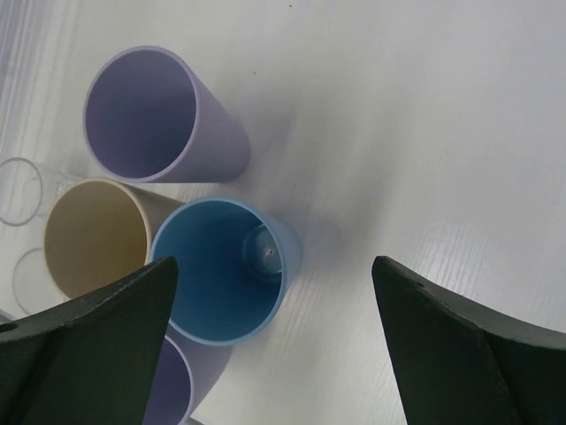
farthest of the point at (496, 101) and the point at (26, 321)	point at (496, 101)
viewer distance to the point at (347, 152) (mm)	310
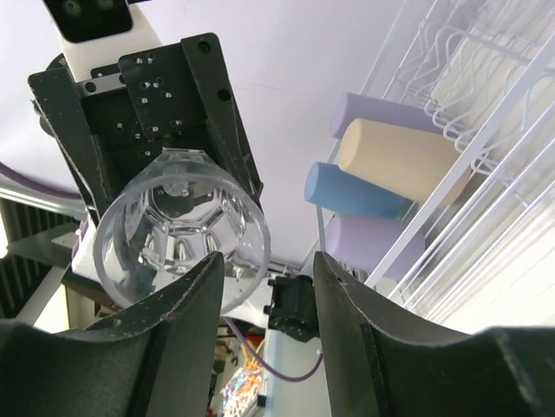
farthest of the point at (29, 38) and the point at (192, 347)	point at (29, 38)
viewer distance to the point at (277, 180) (mm)	766
